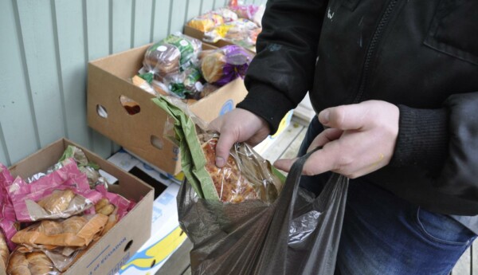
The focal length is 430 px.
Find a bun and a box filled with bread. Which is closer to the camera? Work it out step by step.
Bun: pixel (56, 201), depth ≈ 109.3 cm
Box filled with bread: pixel (156, 80), depth ≈ 148.6 cm
Compare the depths: 109.3 < 148.6
Answer: bun
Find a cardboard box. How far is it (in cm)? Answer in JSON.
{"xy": [148, 115], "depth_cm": 125.1}
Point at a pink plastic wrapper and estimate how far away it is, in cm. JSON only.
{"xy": [52, 194], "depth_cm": 111.9}
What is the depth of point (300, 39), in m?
0.97
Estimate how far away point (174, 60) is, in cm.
147.1
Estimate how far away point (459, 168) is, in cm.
67.2
